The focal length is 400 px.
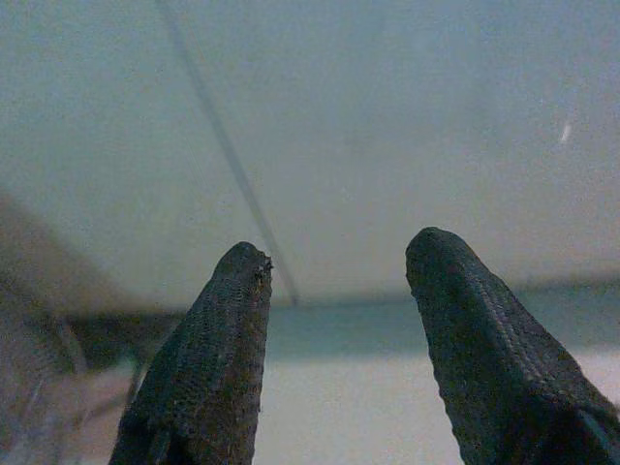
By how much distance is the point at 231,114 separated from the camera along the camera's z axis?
45.0 centimetres

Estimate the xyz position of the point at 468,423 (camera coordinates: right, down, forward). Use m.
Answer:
(0.028, 0.034, 0.069)

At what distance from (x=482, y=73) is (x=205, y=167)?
34.5cm

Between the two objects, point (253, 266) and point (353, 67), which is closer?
point (253, 266)

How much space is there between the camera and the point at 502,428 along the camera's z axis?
6.1 cm

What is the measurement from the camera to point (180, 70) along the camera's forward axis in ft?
1.34

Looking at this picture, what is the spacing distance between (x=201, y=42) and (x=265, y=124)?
0.11 meters

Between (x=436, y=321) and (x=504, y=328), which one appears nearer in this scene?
(x=504, y=328)

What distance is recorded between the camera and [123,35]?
1.242ft

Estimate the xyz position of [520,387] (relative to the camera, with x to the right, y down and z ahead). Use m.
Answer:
(0.031, 0.022, 0.057)

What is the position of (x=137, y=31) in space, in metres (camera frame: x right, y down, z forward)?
(-0.169, -0.195, 0.376)

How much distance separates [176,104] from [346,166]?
0.703 ft

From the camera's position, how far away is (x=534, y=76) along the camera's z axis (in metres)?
0.40

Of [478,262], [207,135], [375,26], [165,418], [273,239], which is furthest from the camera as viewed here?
[273,239]

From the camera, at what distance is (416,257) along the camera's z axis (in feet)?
0.33

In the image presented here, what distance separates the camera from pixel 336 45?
37.9cm

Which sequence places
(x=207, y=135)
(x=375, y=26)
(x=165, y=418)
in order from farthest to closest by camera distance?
(x=207, y=135) > (x=375, y=26) > (x=165, y=418)

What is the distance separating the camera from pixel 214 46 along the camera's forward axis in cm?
38.6

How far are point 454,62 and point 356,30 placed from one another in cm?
10.5

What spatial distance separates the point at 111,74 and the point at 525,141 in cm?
47.3

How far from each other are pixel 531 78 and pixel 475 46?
7.7 cm

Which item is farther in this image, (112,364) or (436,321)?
(112,364)

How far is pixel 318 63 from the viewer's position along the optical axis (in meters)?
0.39
